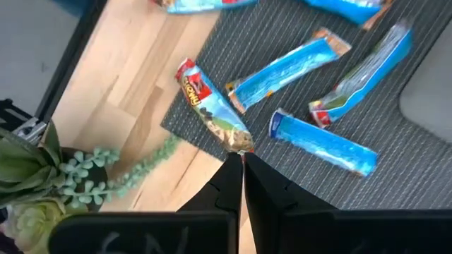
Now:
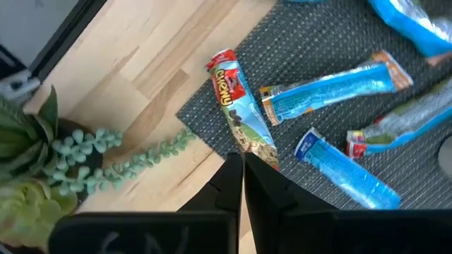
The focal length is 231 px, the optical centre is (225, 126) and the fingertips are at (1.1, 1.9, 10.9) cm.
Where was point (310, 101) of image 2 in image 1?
[266, 84]
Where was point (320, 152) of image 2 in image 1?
[287, 127]
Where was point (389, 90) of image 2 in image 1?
[332, 59]
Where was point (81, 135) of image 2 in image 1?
[81, 155]
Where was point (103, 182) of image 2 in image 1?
[107, 192]
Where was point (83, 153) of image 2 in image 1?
[85, 169]
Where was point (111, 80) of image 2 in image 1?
[102, 108]
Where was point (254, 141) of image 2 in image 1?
[227, 130]
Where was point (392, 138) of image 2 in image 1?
[346, 99]
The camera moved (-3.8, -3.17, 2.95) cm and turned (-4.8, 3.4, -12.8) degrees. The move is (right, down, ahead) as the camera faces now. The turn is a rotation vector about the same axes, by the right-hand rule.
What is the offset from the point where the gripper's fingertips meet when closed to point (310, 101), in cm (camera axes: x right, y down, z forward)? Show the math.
Same point in image 1: (266, 84)
Lens distortion: small
Without the rotation = (266, 84) rotated by (4.8, -3.4, 12.8) degrees = (263, 73)
Disparity in x = 263 - 310 = -47 px
Pixels from centre = 263 - 225 = 38 px
Depth = (focal length * move right - pixels from centre * move ahead) / disparity = (231 * (-3.8) - 38 * 2.95) / (-47) = (-877.8 - 112.1) / (-47) = -989.9 / (-47) = 21.1 cm
Right of the camera = (x - centre x) * depth / focal length = (310 - 225) * 21.1 / 231 = 7.8 cm
Down from the camera = (y - centre y) * depth / focal length = (101 - 126) * 21.1 / 231 = -2.3 cm
Offset = (right, down, depth) - fingertips = (7.8, -2.3, 21.1) - (1.1, 1.9, 10.9) = (6.7, -4.2, 10.2) cm
Between the fingers? no
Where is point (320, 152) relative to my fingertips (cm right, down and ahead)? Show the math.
Same point in image 1: (287, 127)
Lens distortion: small
Without the rotation = (287, 127) rotated by (4.8, -3.4, 12.8) degrees = (273, 120)
Disparity in x = 273 - 320 = -47 px
Pixels from centre = 273 - 225 = 48 px
Depth = (focal length * move right - pixels from centre * move ahead) / disparity = (231 * (-3.8) - 48 * 2.95) / (-47) = (-877.8 - 141.6) / (-47) = -1019.4 / (-47) = 21.7 cm
Right of the camera = (x - centre x) * depth / focal length = (320 - 225) * 21.7 / 231 = 8.9 cm
Down from the camera = (y - centre y) * depth / focal length = (152 - 126) * 21.7 / 231 = 2.4 cm
Offset = (right, down, depth) - fingertips = (8.9, 2.4, 21.7) - (1.1, 1.9, 10.9) = (7.8, 0.5, 10.8) cm
Between the fingers? no
